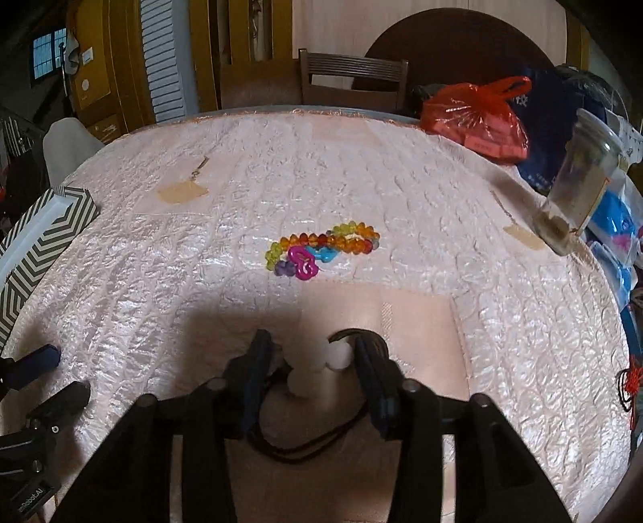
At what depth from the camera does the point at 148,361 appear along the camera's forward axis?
0.114 meters

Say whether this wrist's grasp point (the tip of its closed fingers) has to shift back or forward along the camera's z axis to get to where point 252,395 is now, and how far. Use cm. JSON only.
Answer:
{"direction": "back", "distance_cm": 5.4}

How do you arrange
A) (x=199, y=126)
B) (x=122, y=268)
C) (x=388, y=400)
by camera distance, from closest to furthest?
1. (x=388, y=400)
2. (x=122, y=268)
3. (x=199, y=126)

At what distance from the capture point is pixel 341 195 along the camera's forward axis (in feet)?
0.709

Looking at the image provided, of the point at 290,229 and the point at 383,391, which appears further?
the point at 290,229

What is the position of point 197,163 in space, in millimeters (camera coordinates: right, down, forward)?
(-146, -145, 272)

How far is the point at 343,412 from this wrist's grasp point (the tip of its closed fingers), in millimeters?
41

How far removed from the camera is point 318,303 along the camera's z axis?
142mm

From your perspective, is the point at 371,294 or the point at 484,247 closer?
the point at 371,294

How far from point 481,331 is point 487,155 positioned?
38.3cm

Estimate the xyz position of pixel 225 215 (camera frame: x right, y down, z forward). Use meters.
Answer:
(-0.072, -0.051, 0.196)

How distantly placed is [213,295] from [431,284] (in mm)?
142

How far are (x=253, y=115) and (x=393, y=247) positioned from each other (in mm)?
428

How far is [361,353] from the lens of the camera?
0.104 m

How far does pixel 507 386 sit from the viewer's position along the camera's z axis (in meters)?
0.102

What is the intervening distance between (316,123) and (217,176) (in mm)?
224

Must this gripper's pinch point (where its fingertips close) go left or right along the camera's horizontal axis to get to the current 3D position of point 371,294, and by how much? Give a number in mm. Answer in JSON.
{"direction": "right", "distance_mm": 36}

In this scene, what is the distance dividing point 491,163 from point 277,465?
457 millimetres

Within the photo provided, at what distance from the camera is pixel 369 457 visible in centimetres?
8.8

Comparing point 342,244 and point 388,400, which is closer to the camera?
point 388,400

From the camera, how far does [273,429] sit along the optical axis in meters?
0.097

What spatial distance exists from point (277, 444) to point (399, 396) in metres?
0.061

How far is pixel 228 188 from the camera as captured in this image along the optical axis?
0.226 m

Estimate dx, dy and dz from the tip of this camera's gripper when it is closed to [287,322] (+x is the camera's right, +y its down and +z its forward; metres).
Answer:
(-0.014, -0.010, 0.004)

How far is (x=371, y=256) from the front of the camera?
16.7 cm

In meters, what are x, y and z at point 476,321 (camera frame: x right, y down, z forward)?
(0.107, 0.030, 0.132)

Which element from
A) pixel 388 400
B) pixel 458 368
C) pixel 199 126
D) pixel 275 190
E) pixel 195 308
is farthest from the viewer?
pixel 199 126
